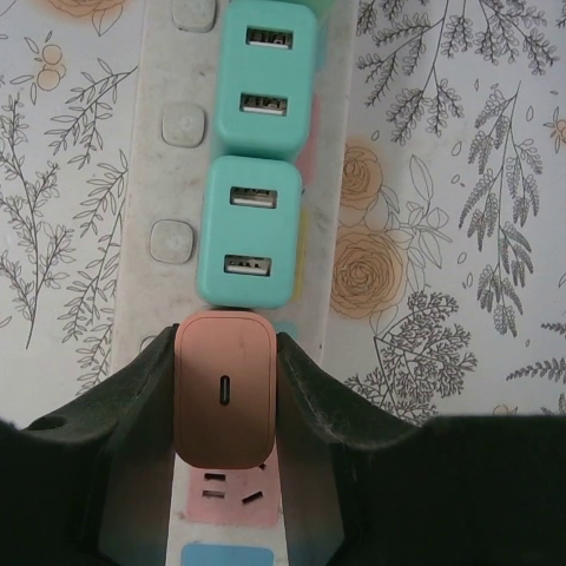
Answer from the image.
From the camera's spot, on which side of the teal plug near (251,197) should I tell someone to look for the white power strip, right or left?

left

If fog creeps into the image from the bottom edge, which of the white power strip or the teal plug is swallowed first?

the white power strip

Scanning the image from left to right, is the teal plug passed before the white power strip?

no

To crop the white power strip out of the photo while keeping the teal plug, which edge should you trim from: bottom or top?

bottom

